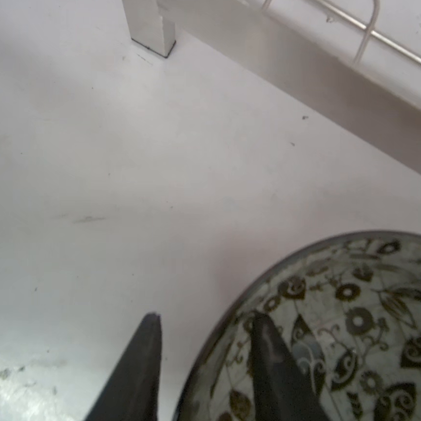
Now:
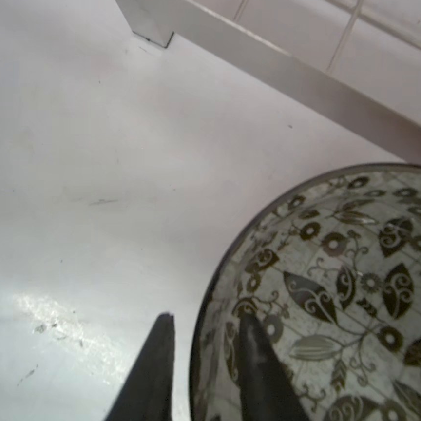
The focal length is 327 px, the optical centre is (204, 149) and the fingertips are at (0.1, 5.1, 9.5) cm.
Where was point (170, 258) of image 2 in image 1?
[161, 284]
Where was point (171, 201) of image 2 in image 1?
[165, 220]
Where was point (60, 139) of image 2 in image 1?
[41, 149]
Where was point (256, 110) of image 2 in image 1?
[259, 126]
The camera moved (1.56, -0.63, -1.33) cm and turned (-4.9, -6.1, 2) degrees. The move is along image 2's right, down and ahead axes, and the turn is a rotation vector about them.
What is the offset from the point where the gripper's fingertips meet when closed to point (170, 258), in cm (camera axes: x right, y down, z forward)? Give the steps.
Same point in image 1: (161, 284)
Lens distortion: small
With the camera's turn undone = (161, 284) rotated by (4.9, 6.1, -2) degrees = (201, 252)
Shift in x = 201 - 170 = 31 px
Pixels from centre = 201 - 204 = -3 px
Depth = (focal length · move right - pixels from centre · move ahead) / shift = (327 · 1.56 - (-3) · (-1.33)) / 31 = (510.12 - 3.99) / 31 = 506.13 / 31 = 16.3 cm
Right of the camera ≈ -1.7 cm
Down from the camera ≈ 5.1 cm
From the fingertips = (right, down, depth) - fingertips = (-1.7, 5.1, 16.3) - (0.1, 5.1, 9.5) = (-1.8, 0.0, 6.8) cm
Between the fingers? no
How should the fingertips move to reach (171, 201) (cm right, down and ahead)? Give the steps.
Same point in image 1: (165, 220)
Lens distortion: small
With the camera's turn undone = (165, 220) rotated by (4.9, 6.1, -2) degrees = (202, 191)
Shift in x = 202 - 171 = 31 px
Pixels from centre = 202 - 204 = -2 px
Depth = (focal length · move right - pixels from centre · move ahead) / shift = (327 · 1.56 - (-2) · (-1.33)) / 31 = (510.12 - 2.66) / 31 = 507.46 / 31 = 16.4 cm
Right of the camera = (x - centre x) · depth / focal length = (171 - 204) · 16.4 / 327 = -1.7 cm
Down from the camera = (y - centre y) · depth / focal length = (201 - 149) · 16.4 / 327 = 2.6 cm
From the fingertips = (right, down, depth) - fingertips = (-1.7, 2.6, 16.4) - (0.1, 5.1, 9.5) = (-1.8, -2.5, 6.9) cm
Between the fingers? no
